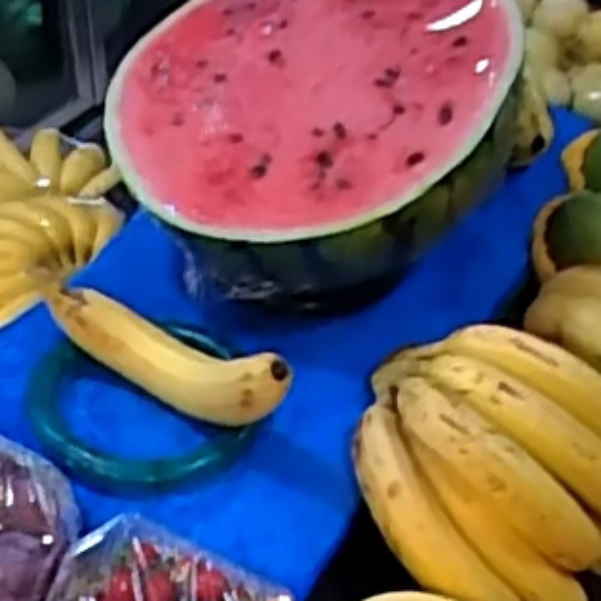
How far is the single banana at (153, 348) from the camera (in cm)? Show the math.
Endpoints: (43, 297), (290, 385)
Physical span ≈ 15.4 cm
Span in the image = √((290 - 43)² + (385 - 297)²) = 262 px
Focal length ≈ 1130 px
Distance from the camera = focal length × physical span / span in the image = 1130 × 15.4 / 262 = 66.4 cm
